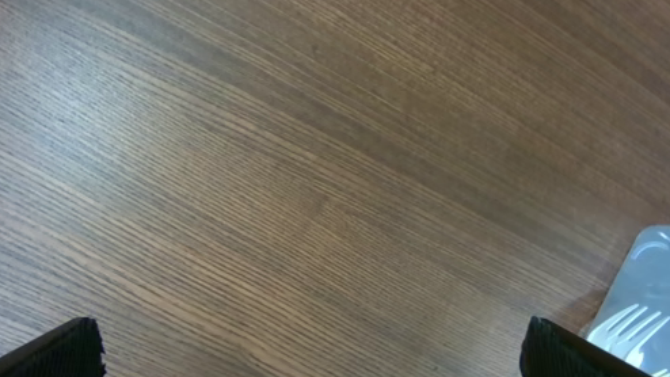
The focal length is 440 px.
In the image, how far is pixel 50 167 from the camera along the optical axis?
0.213 m

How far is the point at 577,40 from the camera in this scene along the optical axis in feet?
0.990

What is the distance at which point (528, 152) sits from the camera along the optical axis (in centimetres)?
28.8

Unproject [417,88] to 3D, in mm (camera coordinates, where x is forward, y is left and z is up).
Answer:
(268, -49, 60)

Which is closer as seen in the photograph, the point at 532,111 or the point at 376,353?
the point at 376,353

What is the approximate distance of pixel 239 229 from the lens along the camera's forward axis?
237mm

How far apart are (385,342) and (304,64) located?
0.167 meters

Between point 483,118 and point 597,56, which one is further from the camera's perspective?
point 597,56

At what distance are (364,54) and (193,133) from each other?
0.357 ft

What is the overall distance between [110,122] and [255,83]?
79 mm

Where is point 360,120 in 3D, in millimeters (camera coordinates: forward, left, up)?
(258, -14, 40)

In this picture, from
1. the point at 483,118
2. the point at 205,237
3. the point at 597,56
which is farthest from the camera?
the point at 597,56

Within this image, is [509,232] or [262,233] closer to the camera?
[262,233]

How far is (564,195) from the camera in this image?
0.967 ft

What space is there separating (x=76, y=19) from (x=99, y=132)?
2.34 inches

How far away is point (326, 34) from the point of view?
254 millimetres

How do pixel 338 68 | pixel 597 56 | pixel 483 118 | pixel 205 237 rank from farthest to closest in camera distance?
pixel 597 56 → pixel 483 118 → pixel 338 68 → pixel 205 237

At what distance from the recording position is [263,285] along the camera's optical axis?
240 mm

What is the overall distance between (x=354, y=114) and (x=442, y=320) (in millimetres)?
134

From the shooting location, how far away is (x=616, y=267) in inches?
11.97

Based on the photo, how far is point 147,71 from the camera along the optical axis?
0.745 feet

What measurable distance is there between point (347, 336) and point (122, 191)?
14.6 centimetres

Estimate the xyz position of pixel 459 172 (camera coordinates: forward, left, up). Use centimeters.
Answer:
(27.4, -7.6, 1.0)
